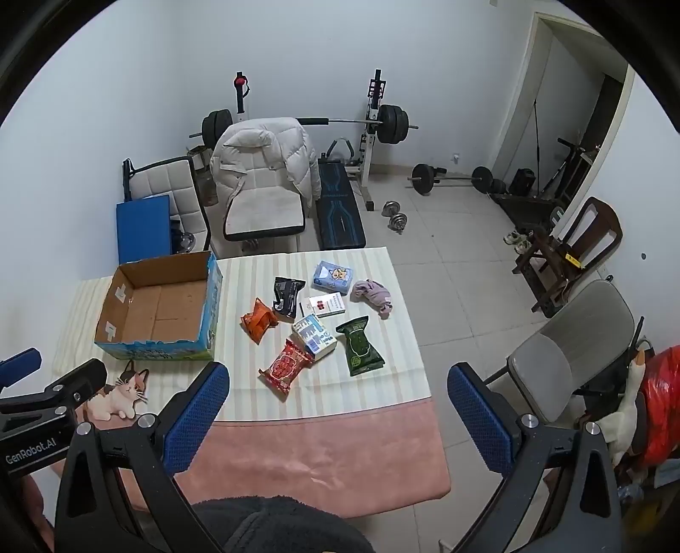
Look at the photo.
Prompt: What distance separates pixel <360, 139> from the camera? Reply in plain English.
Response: Along the camera's viewing axis, pixel <360, 139> is 2.02 m out.

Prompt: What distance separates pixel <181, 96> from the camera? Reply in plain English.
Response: Along the camera's viewing axis, pixel <181, 96> is 1.31 m out.

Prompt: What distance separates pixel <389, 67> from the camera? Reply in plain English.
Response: Along the camera's viewing axis, pixel <389, 67> is 1.52 m out.

